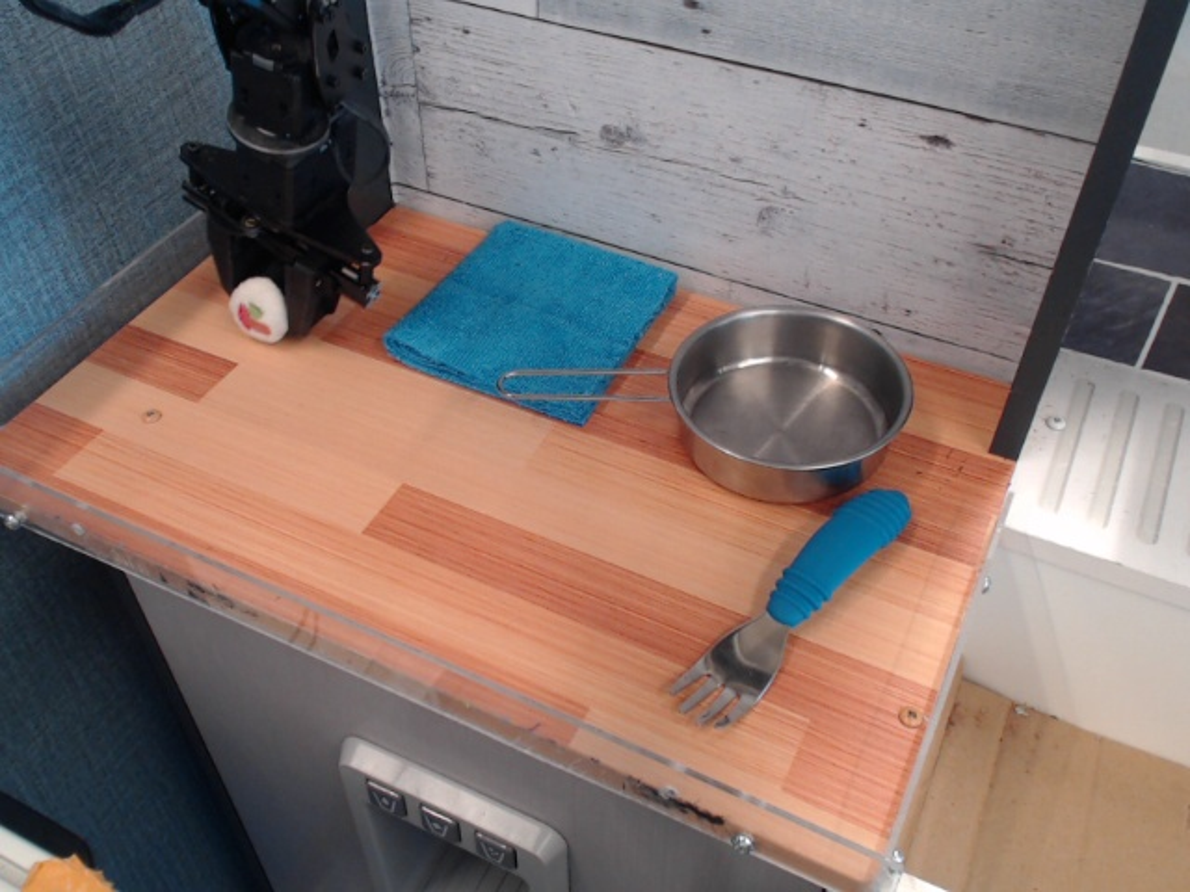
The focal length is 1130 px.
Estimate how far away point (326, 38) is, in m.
0.41
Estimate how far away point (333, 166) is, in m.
0.48
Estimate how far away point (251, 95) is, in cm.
43.3
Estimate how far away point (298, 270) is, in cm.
49.3
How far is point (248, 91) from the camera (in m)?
0.43
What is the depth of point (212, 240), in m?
0.51
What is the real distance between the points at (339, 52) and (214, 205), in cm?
10.9
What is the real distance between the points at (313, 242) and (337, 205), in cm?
2.5
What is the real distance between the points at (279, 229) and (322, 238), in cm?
1.8
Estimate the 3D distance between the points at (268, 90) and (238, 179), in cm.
5.7
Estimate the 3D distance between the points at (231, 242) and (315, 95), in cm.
9.8
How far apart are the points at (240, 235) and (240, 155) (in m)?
0.06
